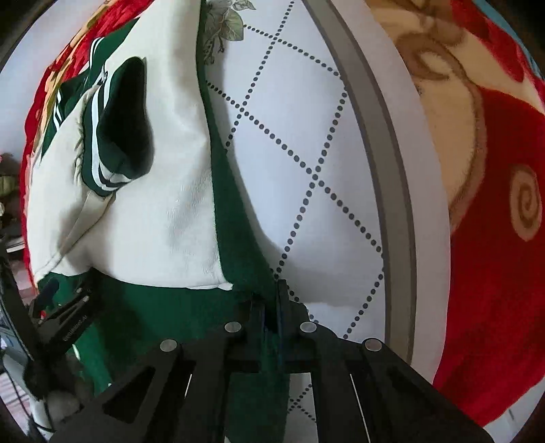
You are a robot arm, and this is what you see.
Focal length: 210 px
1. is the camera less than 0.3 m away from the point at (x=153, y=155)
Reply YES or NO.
YES
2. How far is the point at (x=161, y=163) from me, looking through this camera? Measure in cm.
Depth: 13.0 cm.
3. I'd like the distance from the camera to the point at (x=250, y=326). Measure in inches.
I'd estimate 3.2 in.
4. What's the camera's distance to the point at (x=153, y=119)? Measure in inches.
About 4.7 in.
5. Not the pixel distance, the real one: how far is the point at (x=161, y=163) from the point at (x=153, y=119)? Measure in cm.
Just about 3.6 cm.
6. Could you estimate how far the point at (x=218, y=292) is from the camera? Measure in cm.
It's 13.6 cm away.
